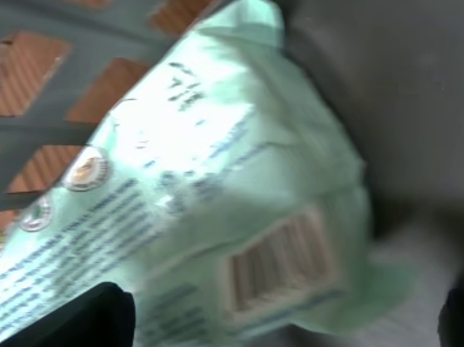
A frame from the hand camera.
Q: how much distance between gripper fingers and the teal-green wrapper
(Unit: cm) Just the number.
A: 2.9
